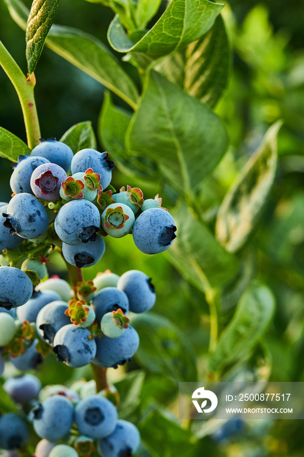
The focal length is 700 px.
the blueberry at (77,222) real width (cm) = 1.6
